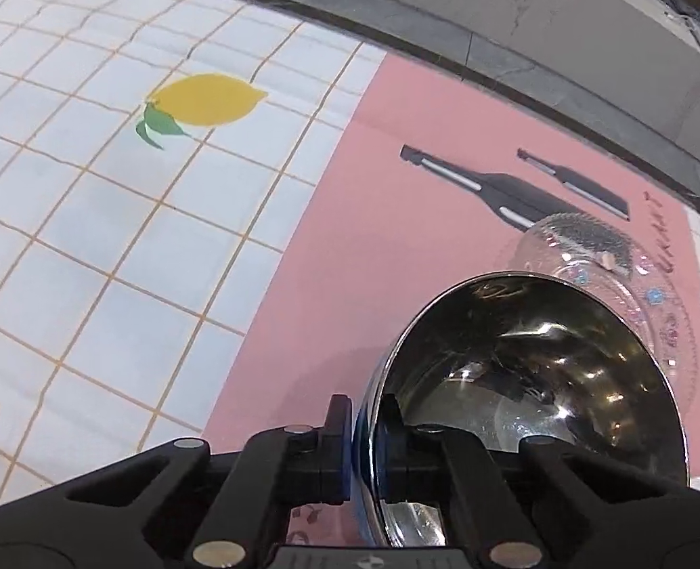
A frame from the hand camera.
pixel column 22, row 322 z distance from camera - 0.190 metres.
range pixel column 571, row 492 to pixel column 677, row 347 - 0.276 metres.
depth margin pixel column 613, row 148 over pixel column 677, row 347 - 0.813 metres.
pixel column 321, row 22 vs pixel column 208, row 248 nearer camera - Pixel column 208, row 248.
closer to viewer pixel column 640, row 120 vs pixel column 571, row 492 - Pixel column 571, row 492.
